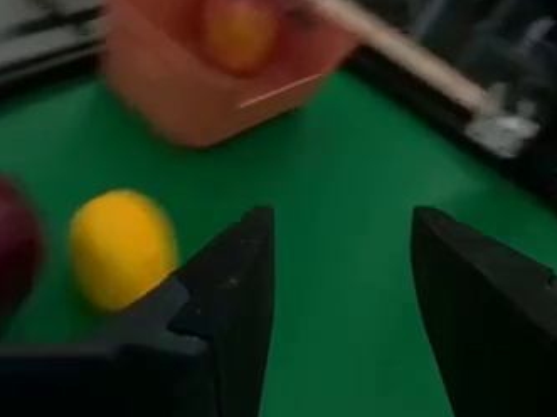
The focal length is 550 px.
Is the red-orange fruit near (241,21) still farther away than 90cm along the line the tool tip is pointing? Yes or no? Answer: no
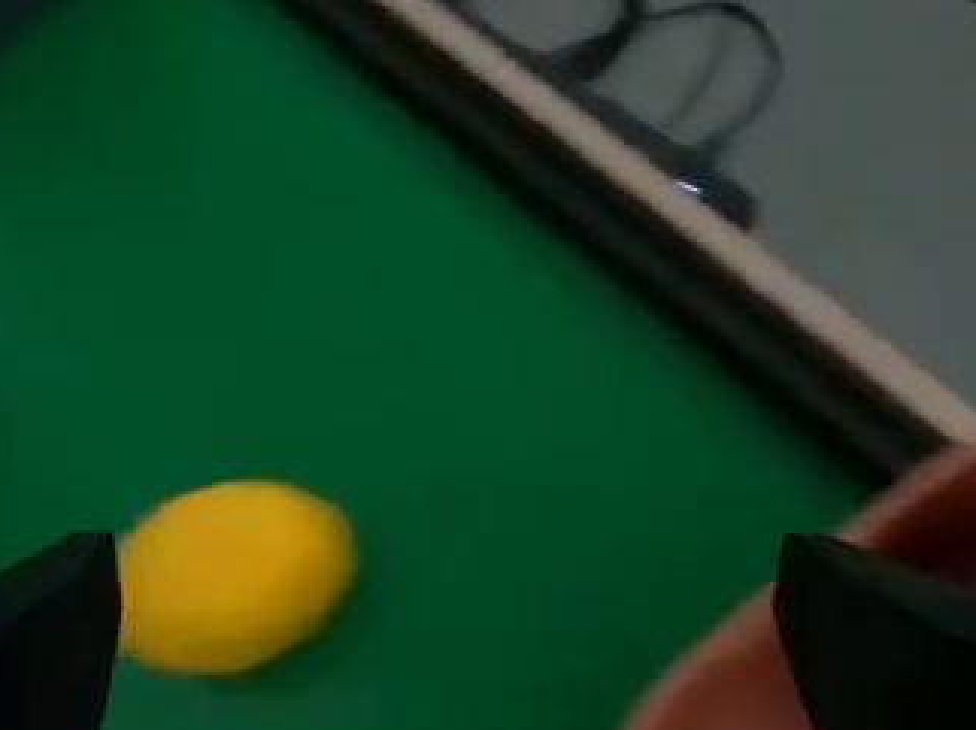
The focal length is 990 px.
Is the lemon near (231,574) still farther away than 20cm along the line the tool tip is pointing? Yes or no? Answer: no
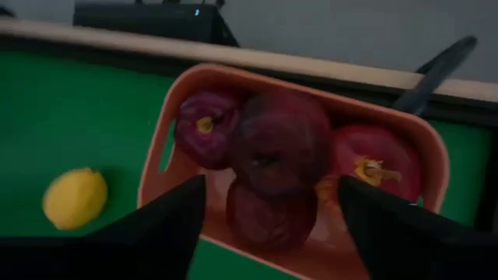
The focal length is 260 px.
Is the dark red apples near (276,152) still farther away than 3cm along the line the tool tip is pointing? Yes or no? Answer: yes
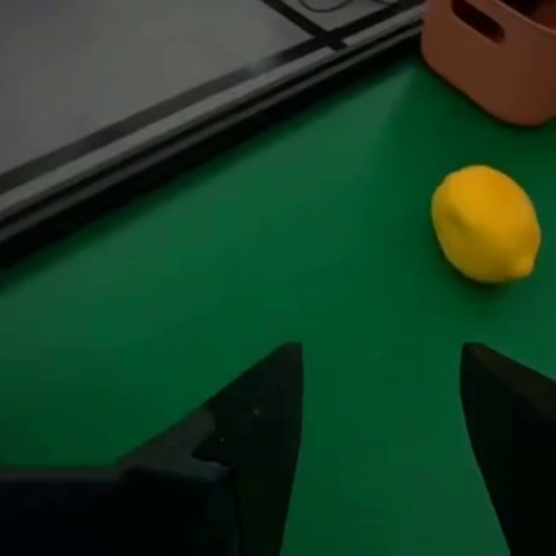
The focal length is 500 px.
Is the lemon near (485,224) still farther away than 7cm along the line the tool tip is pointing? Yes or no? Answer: yes
